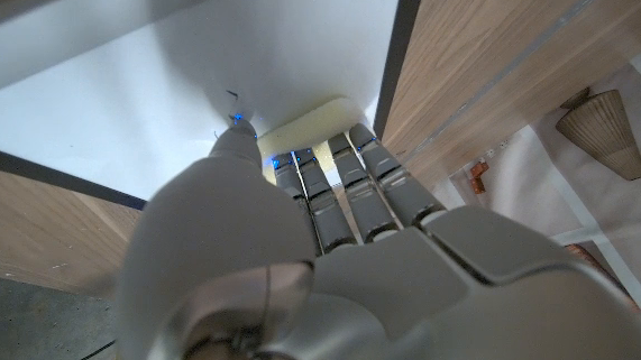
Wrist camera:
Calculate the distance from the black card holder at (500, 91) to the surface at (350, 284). no black card holder visible
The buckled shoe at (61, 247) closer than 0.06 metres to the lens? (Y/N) buckled shoe not visible
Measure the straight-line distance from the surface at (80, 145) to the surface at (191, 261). 0.115 metres
